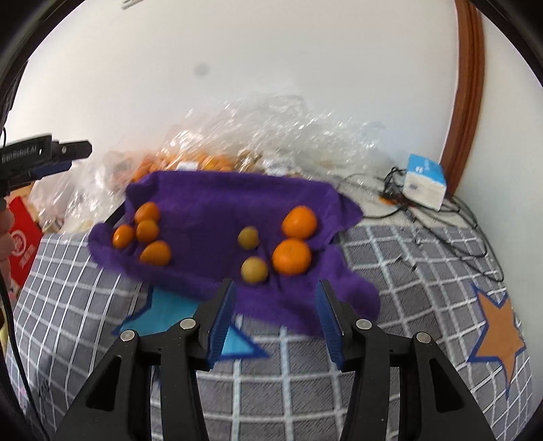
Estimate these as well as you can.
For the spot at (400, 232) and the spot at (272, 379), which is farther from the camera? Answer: spot at (400, 232)
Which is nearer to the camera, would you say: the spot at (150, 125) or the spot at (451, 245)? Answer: spot at (451, 245)
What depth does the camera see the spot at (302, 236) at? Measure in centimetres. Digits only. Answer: 24.6
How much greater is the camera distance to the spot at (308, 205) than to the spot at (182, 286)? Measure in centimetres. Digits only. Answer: 12.2
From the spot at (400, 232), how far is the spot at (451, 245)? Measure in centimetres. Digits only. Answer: 11.3
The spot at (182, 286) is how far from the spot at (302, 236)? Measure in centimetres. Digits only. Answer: 14.5
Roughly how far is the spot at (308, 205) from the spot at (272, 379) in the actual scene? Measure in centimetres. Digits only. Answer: 23.6
